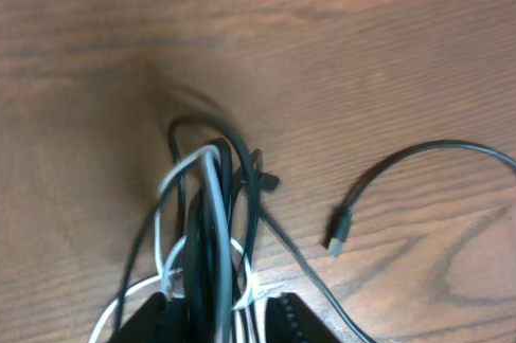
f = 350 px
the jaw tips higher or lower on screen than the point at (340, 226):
lower
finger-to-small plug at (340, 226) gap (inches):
7.0
